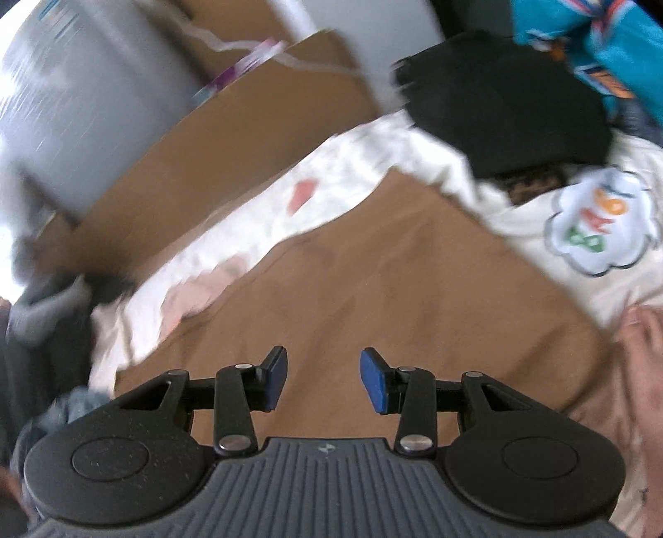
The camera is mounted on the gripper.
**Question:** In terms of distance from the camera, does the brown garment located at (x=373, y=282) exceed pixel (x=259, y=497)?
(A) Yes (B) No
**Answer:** A

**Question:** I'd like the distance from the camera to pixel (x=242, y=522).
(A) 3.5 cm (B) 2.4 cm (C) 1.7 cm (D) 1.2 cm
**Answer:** A

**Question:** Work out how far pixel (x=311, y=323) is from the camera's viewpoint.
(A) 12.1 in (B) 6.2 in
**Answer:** A

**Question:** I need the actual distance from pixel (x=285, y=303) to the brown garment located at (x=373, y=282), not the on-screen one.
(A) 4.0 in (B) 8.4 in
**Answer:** A

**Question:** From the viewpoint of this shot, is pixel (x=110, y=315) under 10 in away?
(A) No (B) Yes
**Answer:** A

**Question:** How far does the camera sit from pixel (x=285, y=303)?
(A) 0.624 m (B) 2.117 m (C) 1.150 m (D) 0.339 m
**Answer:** D

